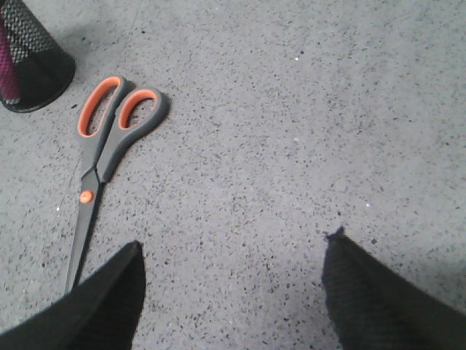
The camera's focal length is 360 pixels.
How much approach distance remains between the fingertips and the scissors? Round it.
Roughly 19 centimetres
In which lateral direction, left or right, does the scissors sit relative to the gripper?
Left
